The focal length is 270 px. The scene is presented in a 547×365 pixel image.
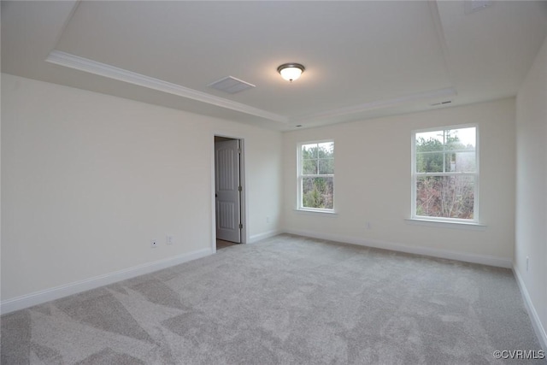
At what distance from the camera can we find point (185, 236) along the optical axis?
414 centimetres

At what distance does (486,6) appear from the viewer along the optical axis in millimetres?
1657

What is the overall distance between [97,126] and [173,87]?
1015mm

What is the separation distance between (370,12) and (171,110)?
9.87 feet

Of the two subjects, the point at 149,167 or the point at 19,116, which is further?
the point at 149,167

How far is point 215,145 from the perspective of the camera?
5605 mm

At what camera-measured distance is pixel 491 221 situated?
3.77 m

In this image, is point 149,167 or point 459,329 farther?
point 149,167

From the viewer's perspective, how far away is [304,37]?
7.18 ft

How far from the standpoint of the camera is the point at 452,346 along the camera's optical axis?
2014 mm

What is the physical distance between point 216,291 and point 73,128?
8.01 ft

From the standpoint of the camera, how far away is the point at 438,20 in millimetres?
1896

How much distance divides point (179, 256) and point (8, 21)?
316 centimetres

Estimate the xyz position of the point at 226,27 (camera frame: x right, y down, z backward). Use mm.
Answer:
(-364, -1187, -2043)

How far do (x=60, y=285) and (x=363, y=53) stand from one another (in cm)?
395

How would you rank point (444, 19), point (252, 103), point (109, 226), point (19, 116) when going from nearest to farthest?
point (444, 19) < point (19, 116) < point (109, 226) < point (252, 103)

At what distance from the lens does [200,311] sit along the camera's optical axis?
101 inches

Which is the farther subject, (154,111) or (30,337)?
(154,111)

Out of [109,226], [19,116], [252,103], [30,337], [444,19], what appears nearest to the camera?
[444,19]

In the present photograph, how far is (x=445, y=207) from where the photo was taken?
418 cm

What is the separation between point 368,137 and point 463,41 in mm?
2746

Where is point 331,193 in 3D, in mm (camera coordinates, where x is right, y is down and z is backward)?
(1177, 227, -5430)

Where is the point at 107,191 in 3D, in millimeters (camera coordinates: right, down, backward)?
(-2047, 116, -3277)
